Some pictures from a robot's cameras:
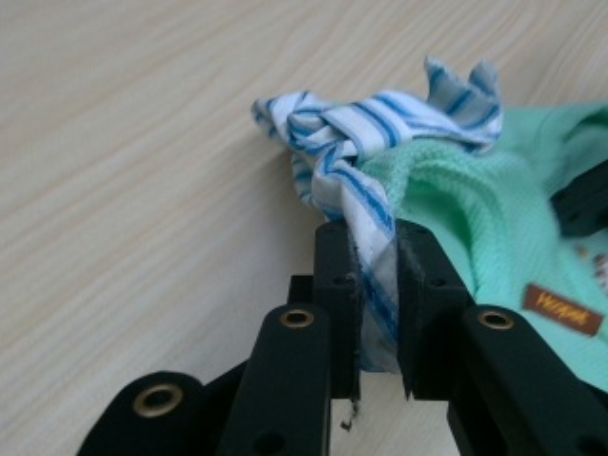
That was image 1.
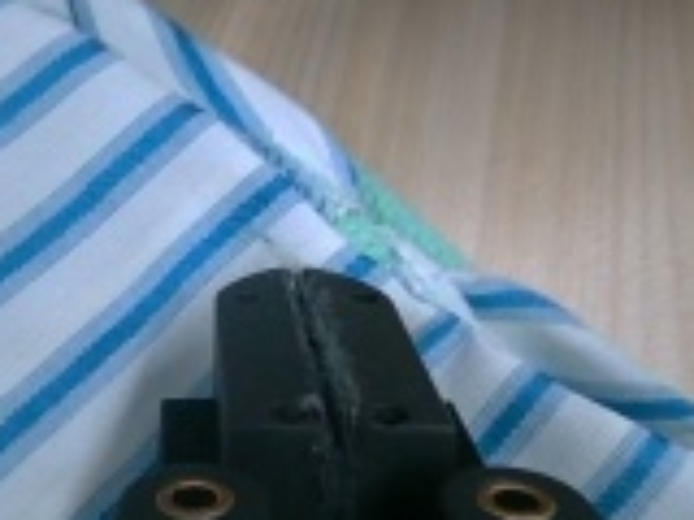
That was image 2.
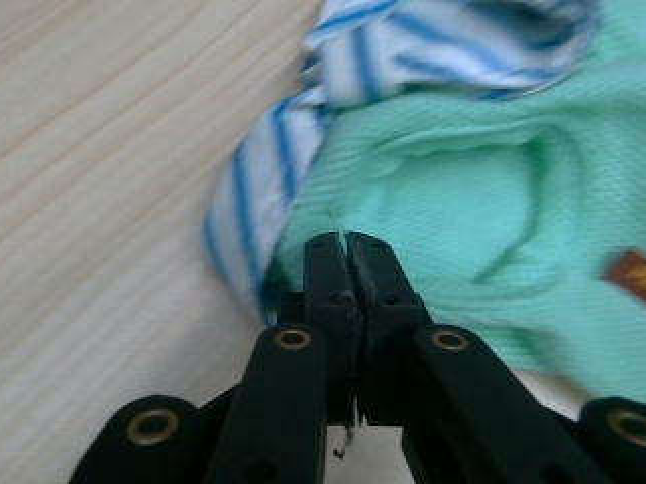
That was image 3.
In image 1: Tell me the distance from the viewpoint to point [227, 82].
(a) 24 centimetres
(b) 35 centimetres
a
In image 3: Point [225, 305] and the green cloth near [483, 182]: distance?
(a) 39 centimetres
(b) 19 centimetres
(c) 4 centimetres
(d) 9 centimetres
d
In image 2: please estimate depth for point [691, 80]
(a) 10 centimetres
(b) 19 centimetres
b
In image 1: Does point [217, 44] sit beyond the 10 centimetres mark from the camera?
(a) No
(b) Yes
b
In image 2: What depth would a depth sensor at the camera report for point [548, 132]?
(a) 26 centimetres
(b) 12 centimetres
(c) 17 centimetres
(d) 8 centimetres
c
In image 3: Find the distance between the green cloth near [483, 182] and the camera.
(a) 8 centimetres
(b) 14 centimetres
b
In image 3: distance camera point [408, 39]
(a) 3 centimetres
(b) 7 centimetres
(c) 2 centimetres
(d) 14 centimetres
d
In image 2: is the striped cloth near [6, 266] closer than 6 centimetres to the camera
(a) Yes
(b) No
b
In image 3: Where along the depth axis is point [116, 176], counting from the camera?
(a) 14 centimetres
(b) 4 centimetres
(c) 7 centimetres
a
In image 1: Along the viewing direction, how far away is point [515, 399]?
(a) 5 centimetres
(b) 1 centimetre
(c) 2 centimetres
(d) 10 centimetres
a
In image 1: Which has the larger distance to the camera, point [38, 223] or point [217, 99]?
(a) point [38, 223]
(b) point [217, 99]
b
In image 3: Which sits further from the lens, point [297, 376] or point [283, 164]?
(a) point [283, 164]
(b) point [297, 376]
a
